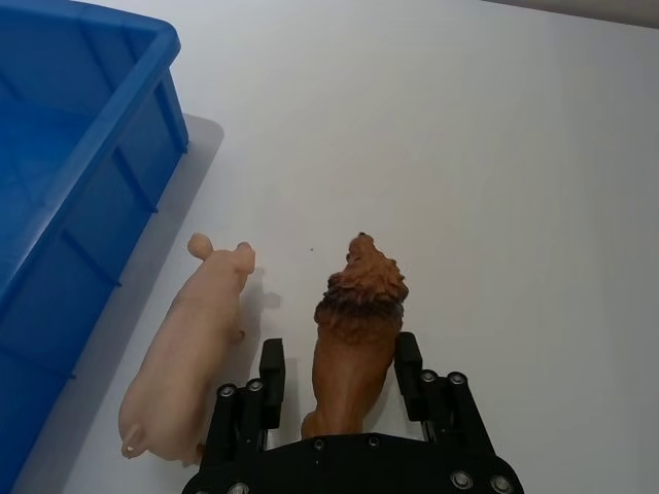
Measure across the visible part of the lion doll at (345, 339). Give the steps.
Physical span ≈ 3.0 cm
Opposite edges: (318, 332), (393, 352)
Span in pixels = √((393 − 318)² + (352 − 332)²) = 78 px
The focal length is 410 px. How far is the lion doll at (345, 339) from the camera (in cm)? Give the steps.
Distance from the camera = focal length × physical span ÷ span in pixels = 410 × 3.0 ÷ 78 = 15.8 cm
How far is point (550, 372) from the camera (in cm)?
19.9
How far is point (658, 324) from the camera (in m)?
0.214
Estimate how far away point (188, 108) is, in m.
0.279
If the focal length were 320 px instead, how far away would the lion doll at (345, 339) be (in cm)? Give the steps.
Distance from the camera = focal length × physical span ÷ span in pixels = 320 × 3.0 ÷ 78 = 12.3 cm
